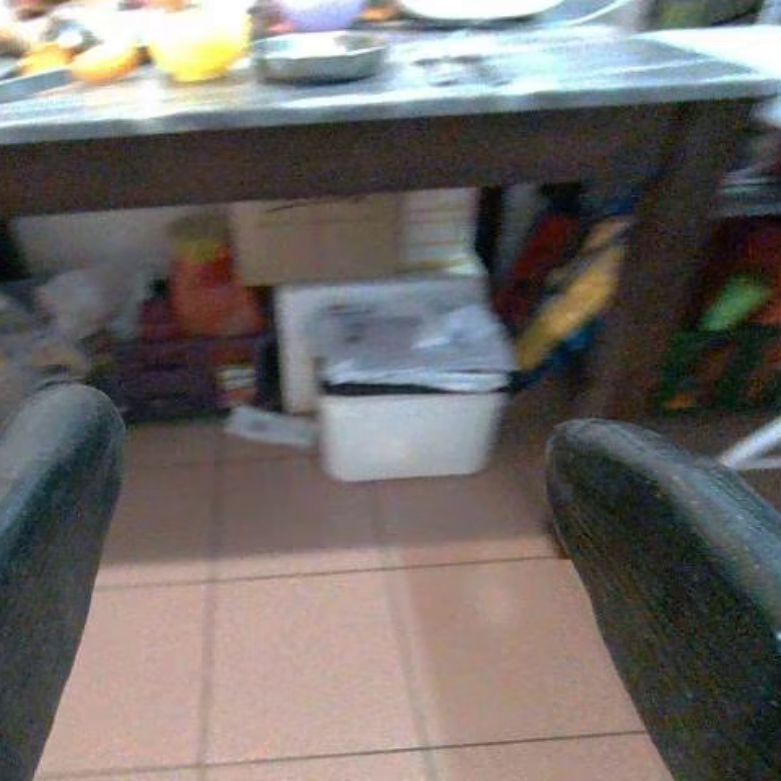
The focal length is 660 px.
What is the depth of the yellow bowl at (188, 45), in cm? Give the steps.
Physical size ≈ 10.1 cm
Endpoints: (148, 45), (248, 45)
Size in the image = 248 - 148 = 100 px
Distance = focal length × physical size / size in the image = 660 × 10.1 / 100 = 66.7 cm
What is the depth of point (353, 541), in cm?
109.4
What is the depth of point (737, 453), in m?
0.94
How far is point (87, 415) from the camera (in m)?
0.09
